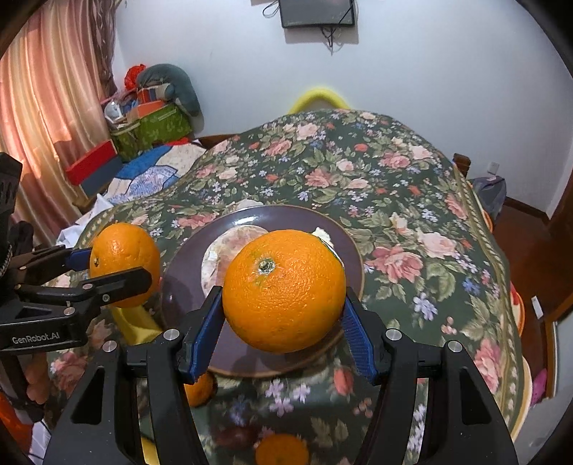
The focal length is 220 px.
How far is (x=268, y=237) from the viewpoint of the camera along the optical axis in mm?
114

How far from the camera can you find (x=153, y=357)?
0.06m

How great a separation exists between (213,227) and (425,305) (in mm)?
242

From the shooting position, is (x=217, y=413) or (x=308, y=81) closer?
(x=217, y=413)

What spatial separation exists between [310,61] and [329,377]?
55.04 inches

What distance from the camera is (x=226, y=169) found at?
0.46 meters

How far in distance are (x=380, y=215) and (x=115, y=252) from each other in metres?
0.28

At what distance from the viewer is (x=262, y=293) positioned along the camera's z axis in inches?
3.63

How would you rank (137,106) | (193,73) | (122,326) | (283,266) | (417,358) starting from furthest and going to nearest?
(193,73), (137,106), (122,326), (283,266), (417,358)

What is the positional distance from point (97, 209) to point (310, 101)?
1230 millimetres

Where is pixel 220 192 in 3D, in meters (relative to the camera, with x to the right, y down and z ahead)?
(-0.121, -0.074, 0.393)

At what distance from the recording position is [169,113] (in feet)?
4.14

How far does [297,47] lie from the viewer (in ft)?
3.13

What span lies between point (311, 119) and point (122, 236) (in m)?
0.48

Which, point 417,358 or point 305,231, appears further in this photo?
point 305,231

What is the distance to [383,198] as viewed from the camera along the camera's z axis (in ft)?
0.97

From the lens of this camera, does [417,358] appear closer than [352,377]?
Yes

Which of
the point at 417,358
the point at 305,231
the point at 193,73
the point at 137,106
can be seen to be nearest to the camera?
the point at 417,358

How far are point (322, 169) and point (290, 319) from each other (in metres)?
0.35

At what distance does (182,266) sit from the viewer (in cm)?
21.9

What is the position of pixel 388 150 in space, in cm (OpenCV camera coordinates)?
(21.5, -17.4, 41.5)

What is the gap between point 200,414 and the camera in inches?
4.63

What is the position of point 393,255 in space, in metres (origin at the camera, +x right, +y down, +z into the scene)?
(0.114, 0.024, 0.217)
